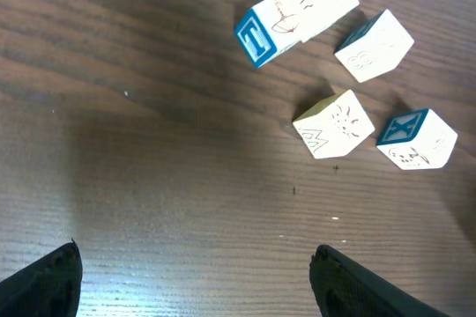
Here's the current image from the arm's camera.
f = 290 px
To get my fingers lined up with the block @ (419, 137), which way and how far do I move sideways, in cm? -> 14.8 centimeters to the right
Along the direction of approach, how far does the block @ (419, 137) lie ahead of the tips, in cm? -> about 10.5 centimeters
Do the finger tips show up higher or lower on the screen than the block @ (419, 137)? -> lower
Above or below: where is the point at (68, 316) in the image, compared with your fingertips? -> below
